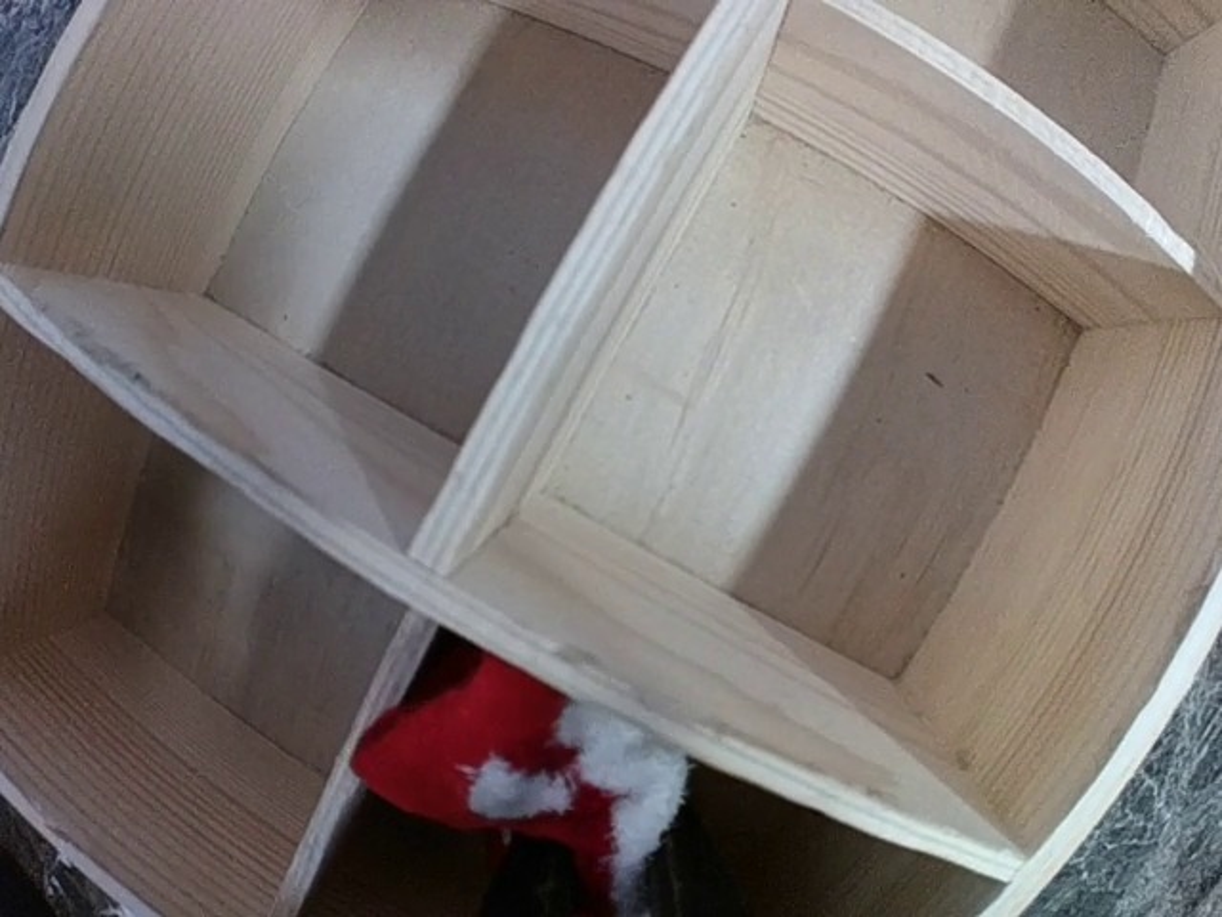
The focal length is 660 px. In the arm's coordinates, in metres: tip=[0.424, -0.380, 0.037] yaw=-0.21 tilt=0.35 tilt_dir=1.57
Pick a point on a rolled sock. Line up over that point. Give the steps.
Rolled sock: at (487, 755)
Going straight down, the gripper lands at: (616, 745)
Gap right in the picture ≈ -0.009 m
Gap up in the picture ≈ 0.026 m
Picture right, in the arm's axes = (cos(yaw), sin(yaw)) = (cos(-0.21), sin(-0.21)) = (0.978, -0.208)
Picture up, in the arm's axes = (-sin(yaw), cos(yaw)) = (0.208, 0.978)
Move = gap right × picture right + gap up × picture up = -0.009 × (0.978, -0.208) + 0.026 × (0.208, 0.978) = (-0.003, 0.027) m
Goal = tip + move = (0.424, -0.380) + (-0.003, 0.027) = (0.421, -0.353) m
Distance to move = √((-0.003)² + 0.027²) = 0.027 m
Lined up already (within 0.02 m)? 0.027 ≥ 0.02, so no
